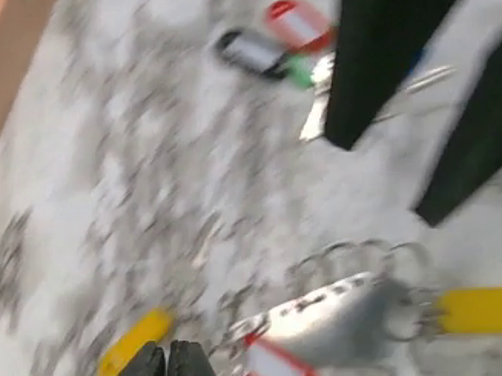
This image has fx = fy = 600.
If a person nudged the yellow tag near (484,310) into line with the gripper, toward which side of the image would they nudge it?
left

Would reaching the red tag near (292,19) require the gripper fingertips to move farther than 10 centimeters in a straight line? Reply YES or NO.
YES

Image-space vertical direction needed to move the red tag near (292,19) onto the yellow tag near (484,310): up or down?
down

